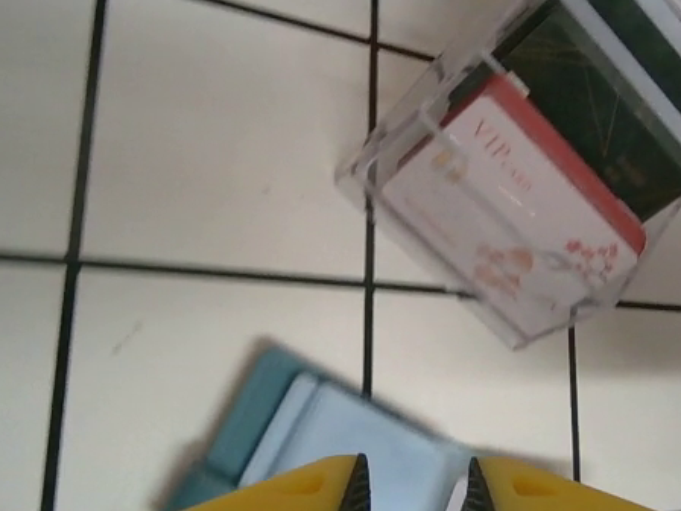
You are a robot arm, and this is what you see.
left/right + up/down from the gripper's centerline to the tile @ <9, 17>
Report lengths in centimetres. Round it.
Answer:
13 left, 6 up
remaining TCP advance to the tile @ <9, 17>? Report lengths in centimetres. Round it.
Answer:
13
